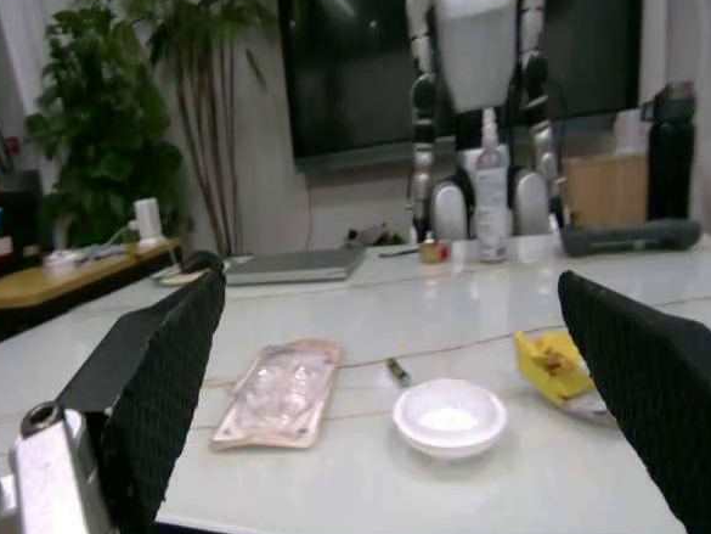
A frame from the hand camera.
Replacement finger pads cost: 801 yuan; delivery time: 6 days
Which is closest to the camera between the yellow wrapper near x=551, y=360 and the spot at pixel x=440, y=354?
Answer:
The yellow wrapper near x=551, y=360
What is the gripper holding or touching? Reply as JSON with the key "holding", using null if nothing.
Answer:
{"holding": null}
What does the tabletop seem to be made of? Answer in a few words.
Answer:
Glossy white stone or marble-like material
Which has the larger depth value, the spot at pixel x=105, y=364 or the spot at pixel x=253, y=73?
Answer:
The spot at pixel x=253, y=73
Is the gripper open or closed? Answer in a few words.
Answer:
It is open.
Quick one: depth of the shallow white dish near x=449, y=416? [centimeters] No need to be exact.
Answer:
35 centimetres
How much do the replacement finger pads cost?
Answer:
The replacement finger pads cost 801 yuan.
